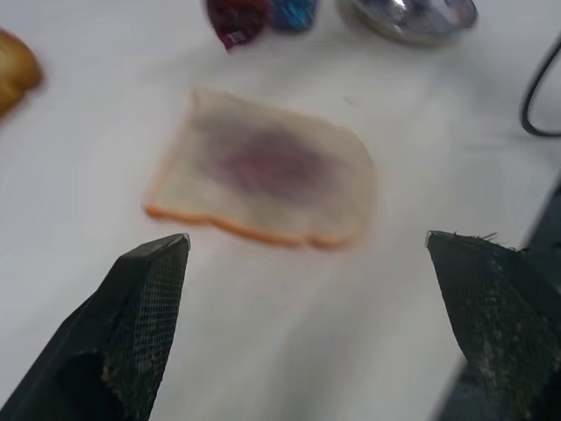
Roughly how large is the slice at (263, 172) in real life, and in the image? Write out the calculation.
Real span ≈ 12.8 cm
Opposite edges: (171, 151), (372, 197)
Apparent span = √((372 − 171)² + (197 − 151)²) = 206 px
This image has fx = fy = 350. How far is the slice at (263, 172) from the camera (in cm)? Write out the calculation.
Distance = focal length × real span ÷ apparent span = 350 × 12.8 ÷ 206 = 21.7 cm
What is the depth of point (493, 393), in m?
0.070
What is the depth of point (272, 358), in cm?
16.8
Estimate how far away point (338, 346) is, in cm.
17.5
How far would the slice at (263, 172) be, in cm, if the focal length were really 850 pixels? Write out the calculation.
Distance = focal length × real span ÷ apparent span = 850 × 12.8 ÷ 206 = 52.8 cm
